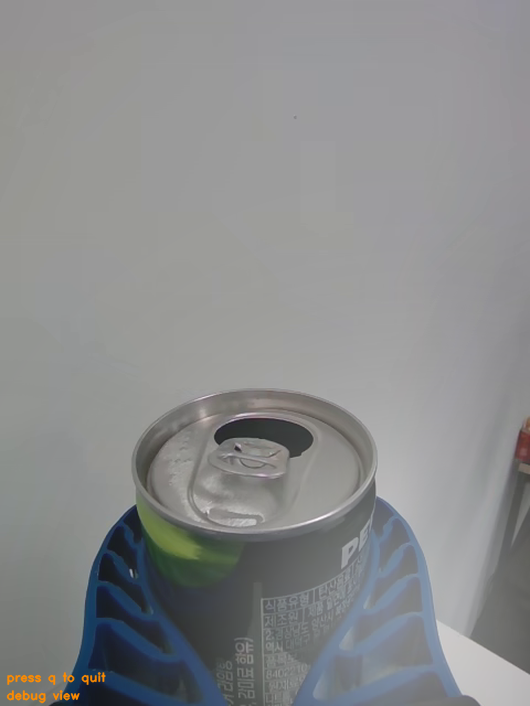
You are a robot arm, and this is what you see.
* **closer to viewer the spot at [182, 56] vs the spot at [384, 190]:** The spot at [182, 56].
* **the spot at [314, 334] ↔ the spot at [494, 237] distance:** 418mm.
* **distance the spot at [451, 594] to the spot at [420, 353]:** 565mm.
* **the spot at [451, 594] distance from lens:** 832mm.
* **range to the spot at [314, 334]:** 405mm.
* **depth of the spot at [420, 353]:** 554mm.
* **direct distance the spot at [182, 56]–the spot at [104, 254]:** 134mm.
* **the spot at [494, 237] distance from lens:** 649mm.
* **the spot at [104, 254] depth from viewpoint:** 262mm.
